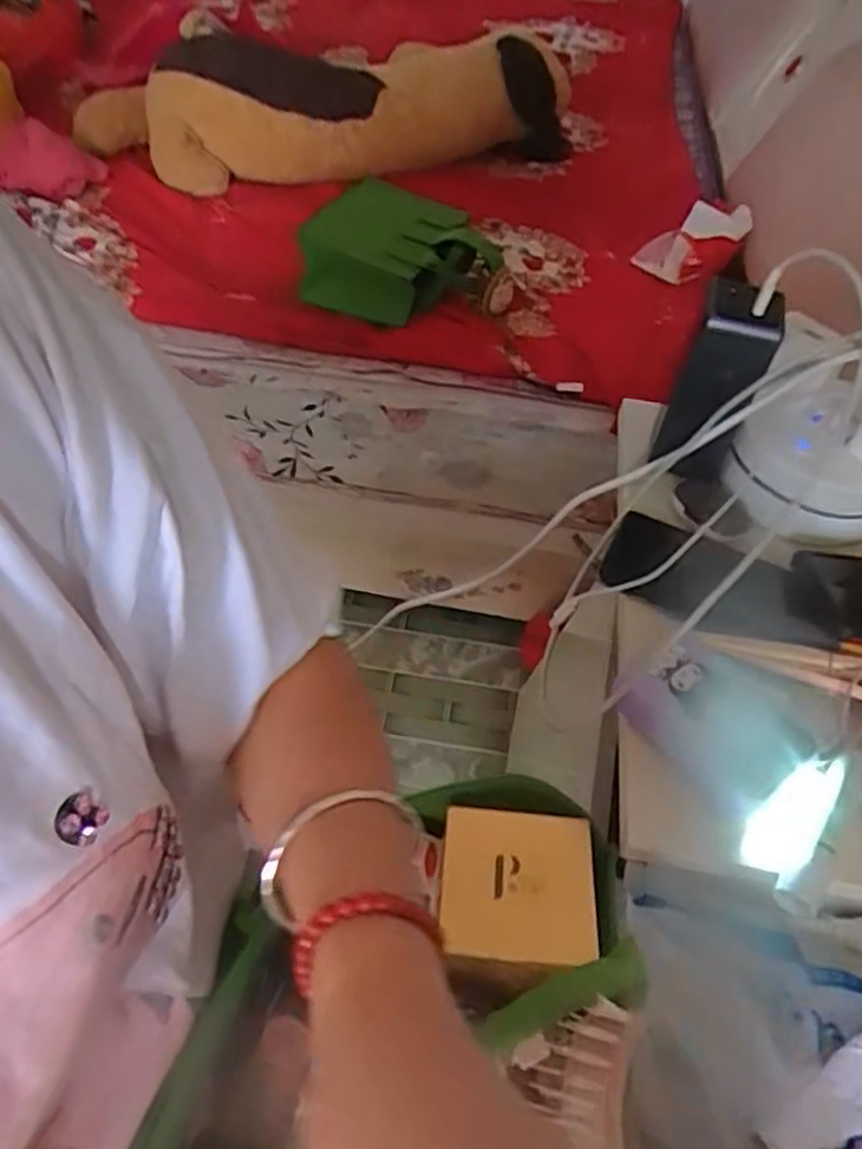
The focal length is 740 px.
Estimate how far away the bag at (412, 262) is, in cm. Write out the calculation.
Edge pixels: (300, 253), (501, 253)
Real span ≈ 29.0 cm
Apparent span = 501 - 300 = 201 px
Depth = focal length * real span / apparent span = 740 * 29.0 / 201 = 106.8 cm
